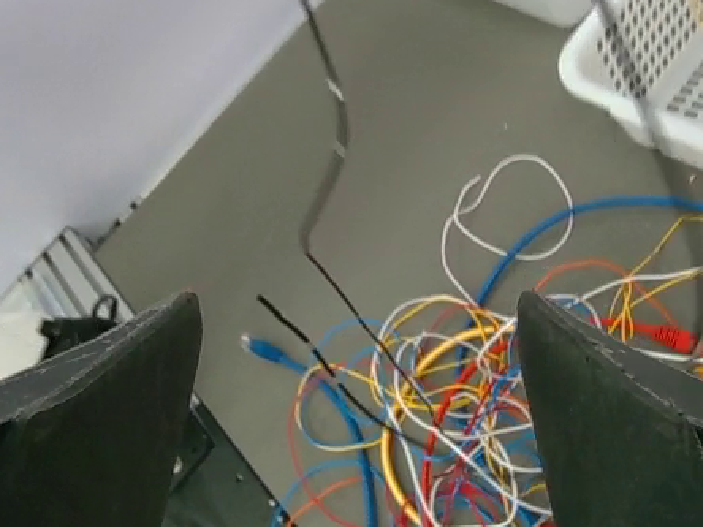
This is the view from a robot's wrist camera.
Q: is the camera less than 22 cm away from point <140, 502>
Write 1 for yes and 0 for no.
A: 1
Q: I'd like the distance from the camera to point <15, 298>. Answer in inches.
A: 31.1 in
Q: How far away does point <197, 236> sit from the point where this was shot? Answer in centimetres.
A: 69.0 cm
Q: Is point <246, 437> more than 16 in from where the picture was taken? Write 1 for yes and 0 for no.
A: 1
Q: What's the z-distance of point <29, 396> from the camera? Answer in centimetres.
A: 8.7 cm
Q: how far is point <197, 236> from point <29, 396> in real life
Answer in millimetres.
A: 618 mm
